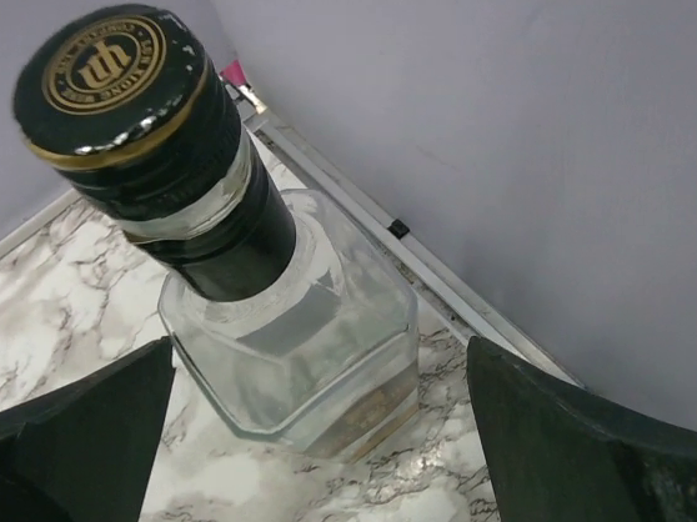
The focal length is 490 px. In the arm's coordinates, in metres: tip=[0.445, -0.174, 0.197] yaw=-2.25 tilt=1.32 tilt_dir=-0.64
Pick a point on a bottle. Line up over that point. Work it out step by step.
Bottle: at (290, 319)
Going straight down, the gripper lands at: (320, 352)
Gap right in the picture ≈ 0.000 m
Gap up in the picture ≈ -0.001 m
Picture right, in the arm's axes = (cos(yaw), sin(yaw)) = (cos(-2.25), sin(-2.25)) = (-0.628, -0.778)
Picture up, in the arm's axes = (-sin(yaw), cos(yaw)) = (0.778, -0.628)
Move = gap right * picture right + gap up * picture up = 0.000 * (-0.628, -0.778) + (-0.001) * (0.778, -0.628) = (-0.001, 0.001) m
New position = tip + move = (0.445, -0.174) + (-0.001, 0.001) = (0.444, -0.173) m
Distance to move = sqrt((-0.001)^2 + 0.001^2) = 0.001 m
Lined up before the move (within 0.02 m)? 0.001 < 0.02, so yes
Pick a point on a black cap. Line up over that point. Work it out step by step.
Black cap: at (124, 104)
Going straight down, the gripper lands at: (320, 352)
Gap right in the picture ≈ -0.003 m
Gap up in the picture ≈ 0.001 m
Picture right, in the arm's axes = (cos(yaw), sin(yaw)) = (cos(-2.25), sin(-2.25)) = (-0.628, -0.778)
Picture up, in the arm's axes = (-sin(yaw), cos(yaw)) = (0.778, -0.628)
Move = gap right * picture right + gap up * picture up = -0.003 * (-0.628, -0.778) + 0.001 * (0.778, -0.628) = (0.003, 0.002) m
New position = tip + move = (0.445, -0.174) + (0.003, 0.002) = (0.448, -0.172) m
Distance to move = sqrt(0.003^2 + 0.002^2) = 0.004 m
Lined up before the move (within 0.02 m)? 0.004 < 0.02, so yes
